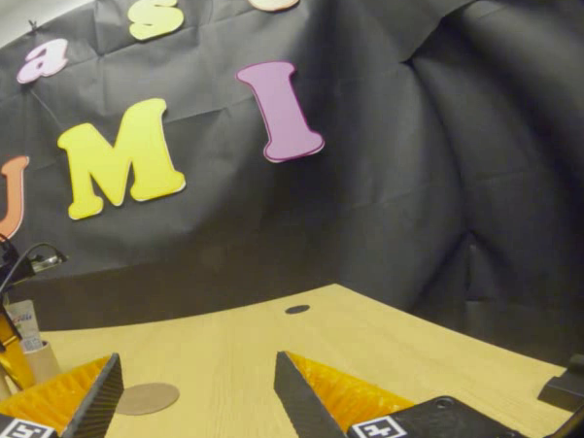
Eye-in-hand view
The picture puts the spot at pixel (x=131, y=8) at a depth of 81 centimeters.
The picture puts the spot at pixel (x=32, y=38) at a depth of 79 centimeters.
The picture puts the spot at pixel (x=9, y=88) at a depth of 76 centimeters.
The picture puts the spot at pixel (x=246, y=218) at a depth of 73 centimeters.
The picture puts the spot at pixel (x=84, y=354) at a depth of 45 centimeters.
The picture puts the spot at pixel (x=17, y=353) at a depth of 21 centimeters.
